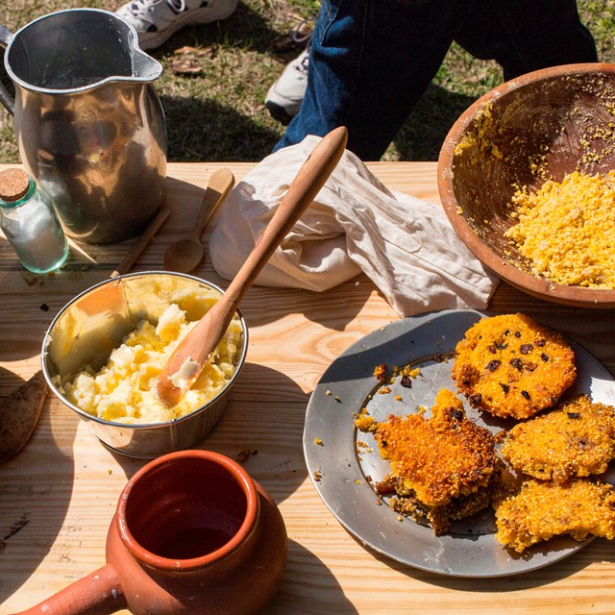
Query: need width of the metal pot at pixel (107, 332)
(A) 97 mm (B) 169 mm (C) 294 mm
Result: (B) 169 mm
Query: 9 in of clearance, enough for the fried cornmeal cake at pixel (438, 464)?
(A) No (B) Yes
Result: (B) Yes
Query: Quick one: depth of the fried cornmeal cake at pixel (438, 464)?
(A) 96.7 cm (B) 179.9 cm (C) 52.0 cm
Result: (A) 96.7 cm
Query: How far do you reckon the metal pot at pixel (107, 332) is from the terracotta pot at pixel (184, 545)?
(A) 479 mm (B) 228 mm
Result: (B) 228 mm
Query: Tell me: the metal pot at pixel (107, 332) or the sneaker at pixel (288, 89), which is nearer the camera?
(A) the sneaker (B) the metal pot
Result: (B) the metal pot
